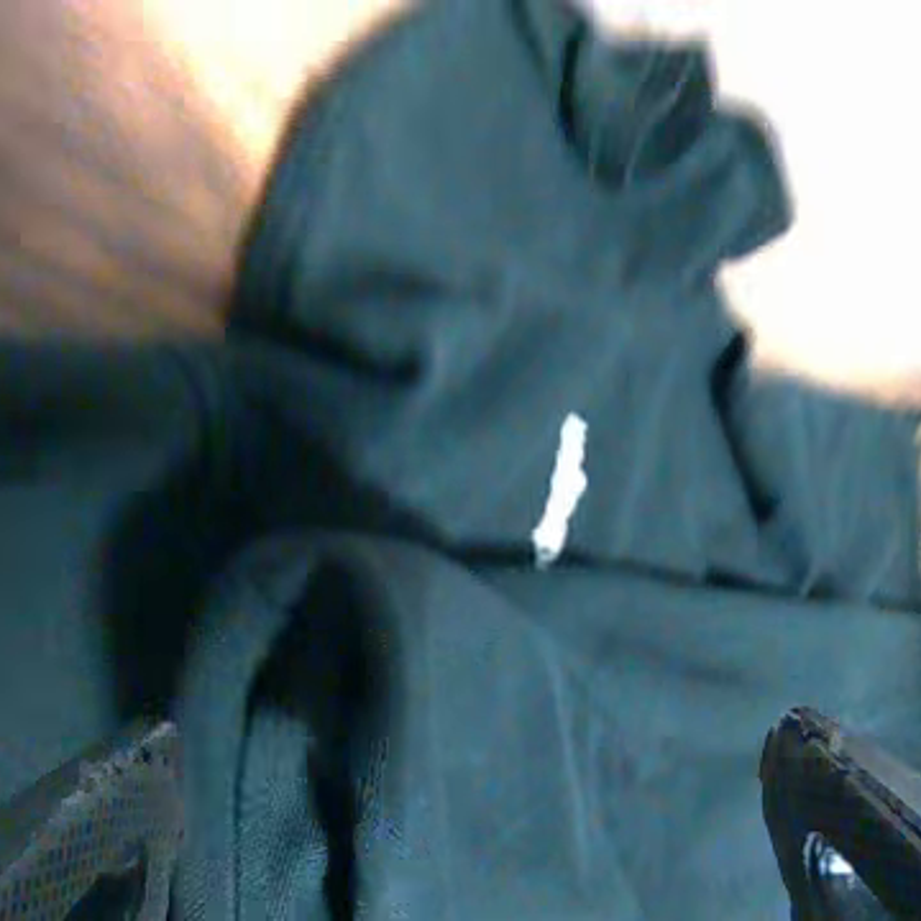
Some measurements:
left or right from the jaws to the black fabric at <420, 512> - left
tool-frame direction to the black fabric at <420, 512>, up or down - down
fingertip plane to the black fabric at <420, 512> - 123 mm
